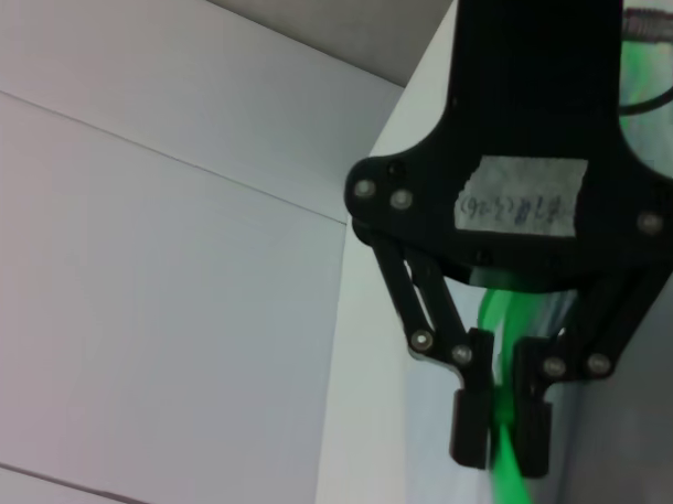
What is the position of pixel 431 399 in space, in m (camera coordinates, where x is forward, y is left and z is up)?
(0.412, -0.058, -0.090)

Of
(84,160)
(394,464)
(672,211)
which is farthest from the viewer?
(84,160)

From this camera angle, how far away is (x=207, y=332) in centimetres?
64.6

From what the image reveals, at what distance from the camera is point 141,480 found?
0.549 meters

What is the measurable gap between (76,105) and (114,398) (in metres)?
0.331

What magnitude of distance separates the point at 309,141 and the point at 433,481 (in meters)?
0.547

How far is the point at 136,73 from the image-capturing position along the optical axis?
2.565 feet

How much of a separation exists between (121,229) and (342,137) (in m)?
0.325

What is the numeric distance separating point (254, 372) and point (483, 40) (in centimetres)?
53.2

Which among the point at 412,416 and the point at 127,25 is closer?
the point at 412,416

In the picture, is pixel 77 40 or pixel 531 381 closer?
pixel 531 381

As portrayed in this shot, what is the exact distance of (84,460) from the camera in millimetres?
540

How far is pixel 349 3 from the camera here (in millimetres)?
877

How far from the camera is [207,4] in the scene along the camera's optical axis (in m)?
0.898

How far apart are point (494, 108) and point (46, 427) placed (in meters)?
0.508

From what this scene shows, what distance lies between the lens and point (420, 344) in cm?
15.3

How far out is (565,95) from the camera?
144 millimetres

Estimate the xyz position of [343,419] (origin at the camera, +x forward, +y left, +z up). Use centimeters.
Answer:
(58.6, -0.6, -14.6)

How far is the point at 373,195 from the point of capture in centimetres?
15.2

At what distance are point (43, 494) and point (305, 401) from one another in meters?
0.238

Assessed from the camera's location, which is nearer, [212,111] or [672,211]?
[672,211]

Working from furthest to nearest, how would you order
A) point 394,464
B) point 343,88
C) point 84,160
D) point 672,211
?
point 343,88
point 84,160
point 394,464
point 672,211

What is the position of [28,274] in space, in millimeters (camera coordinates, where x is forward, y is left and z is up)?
(606, 277, -20)
